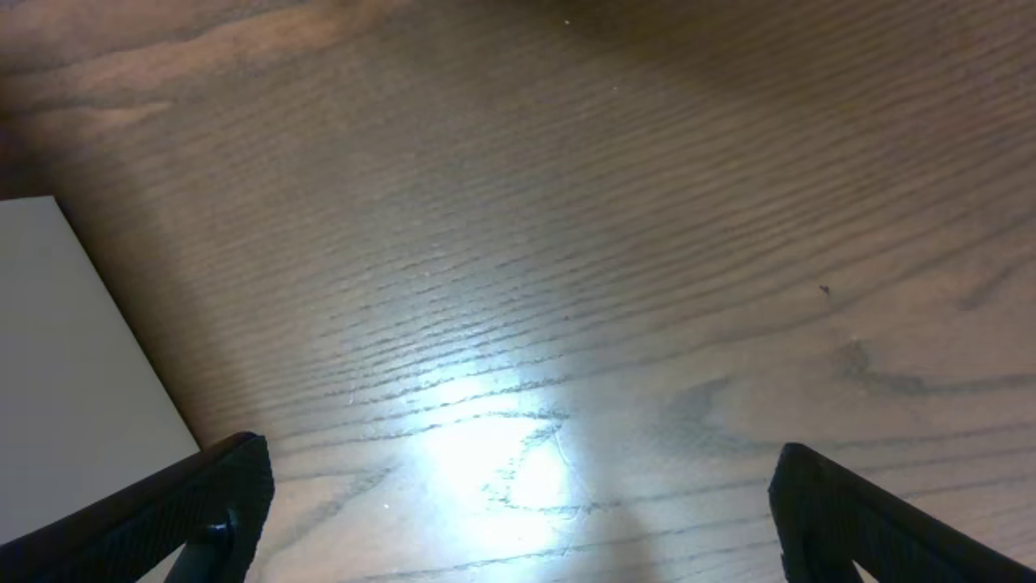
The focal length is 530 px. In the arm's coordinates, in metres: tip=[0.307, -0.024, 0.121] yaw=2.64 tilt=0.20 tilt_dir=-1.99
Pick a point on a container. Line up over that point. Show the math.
Container: pixel (65, 357)
Where the gripper would land: (519, 300)
Offset right in the picture ≈ -0.174 m
Offset up in the picture ≈ -0.017 m
Picture right, in the arm's axes = (cos(yaw), sin(yaw)) = (cos(2.64), sin(2.64)) = (-0.877, 0.481)
Picture up, in the arm's axes = (-sin(yaw), cos(yaw)) = (-0.481, -0.877)
Move = offset right × picture right + offset up × picture up = -0.174 × (-0.877, 0.481) + (-0.017) × (-0.481, -0.877) = (0.161, -0.069) m
New position = tip + move = (0.307, -0.024) + (0.161, -0.069) = (0.468, -0.093) m
Length of the move = √(0.161² + (-0.069)²) = 0.175 m
Lined up to begin with (within 0.02 m)? 0.175 ≥ 0.02, so no
